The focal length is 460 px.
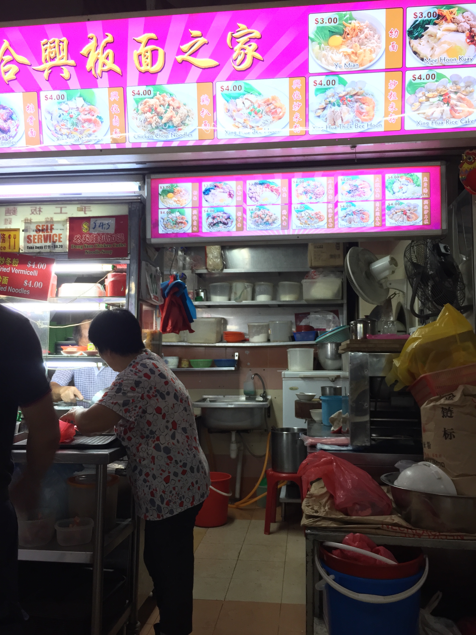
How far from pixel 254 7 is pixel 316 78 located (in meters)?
0.46

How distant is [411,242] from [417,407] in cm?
115

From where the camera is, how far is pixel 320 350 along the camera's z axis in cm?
545

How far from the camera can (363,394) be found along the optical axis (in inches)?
95.5

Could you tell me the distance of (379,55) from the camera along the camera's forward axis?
231cm

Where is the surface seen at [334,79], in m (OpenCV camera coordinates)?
(0.49, -1.21, 2.35)

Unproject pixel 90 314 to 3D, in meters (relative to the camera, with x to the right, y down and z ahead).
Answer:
(-1.21, -0.02, 3.81)

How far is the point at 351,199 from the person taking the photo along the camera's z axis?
276 cm

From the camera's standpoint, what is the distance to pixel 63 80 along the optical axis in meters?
2.54

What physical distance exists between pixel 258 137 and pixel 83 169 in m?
1.23

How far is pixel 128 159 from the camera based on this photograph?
2.59 metres

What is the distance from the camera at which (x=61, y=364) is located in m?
3.44

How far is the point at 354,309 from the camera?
219 inches

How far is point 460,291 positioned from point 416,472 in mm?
1295

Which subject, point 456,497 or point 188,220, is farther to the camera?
point 188,220

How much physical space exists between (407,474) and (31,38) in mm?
2864

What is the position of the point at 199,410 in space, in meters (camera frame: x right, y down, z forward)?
(-0.44, 1.08, 5.39)

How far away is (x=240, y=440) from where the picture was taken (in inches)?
228

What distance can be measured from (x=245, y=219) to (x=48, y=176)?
4.50 ft

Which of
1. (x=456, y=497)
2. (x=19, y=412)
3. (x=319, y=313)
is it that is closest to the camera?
(x=456, y=497)

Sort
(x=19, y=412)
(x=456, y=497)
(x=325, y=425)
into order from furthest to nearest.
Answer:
(x=325, y=425) → (x=19, y=412) → (x=456, y=497)

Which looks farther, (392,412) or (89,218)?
(89,218)

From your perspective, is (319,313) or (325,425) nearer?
(325,425)
